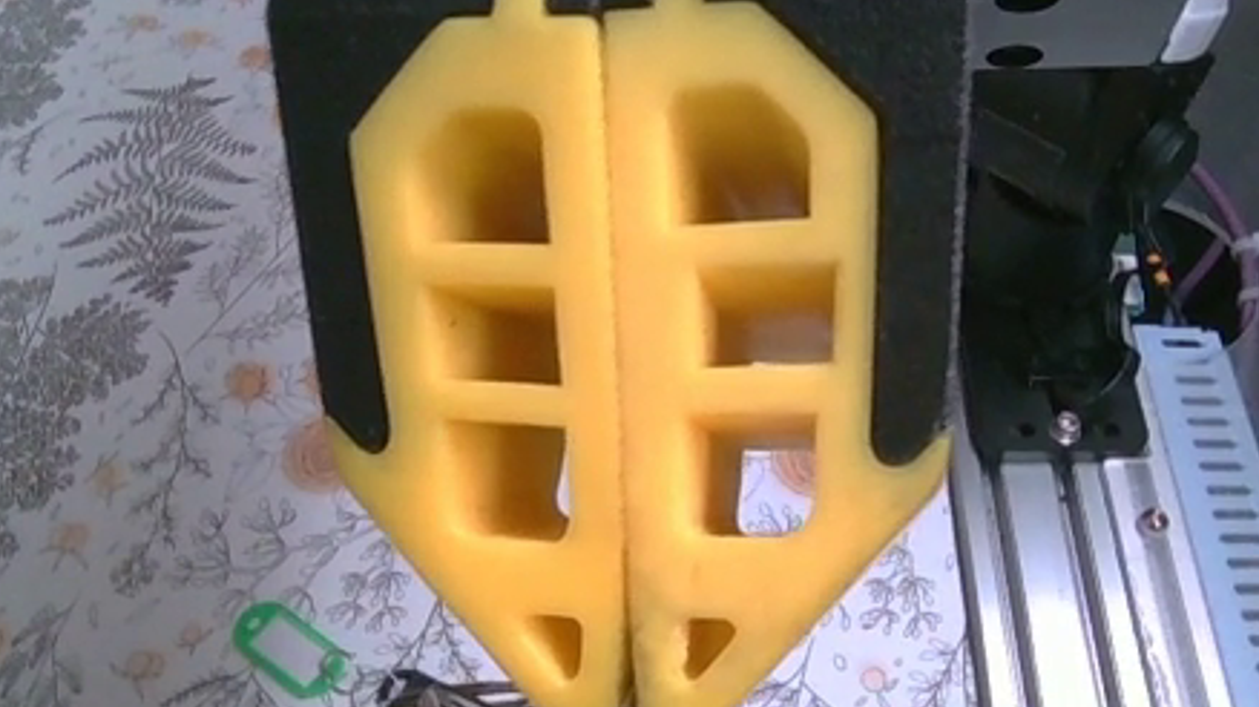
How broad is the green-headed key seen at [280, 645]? Something like 0.025 meters.
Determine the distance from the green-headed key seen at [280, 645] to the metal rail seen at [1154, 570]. Straight line: 0.336 meters.
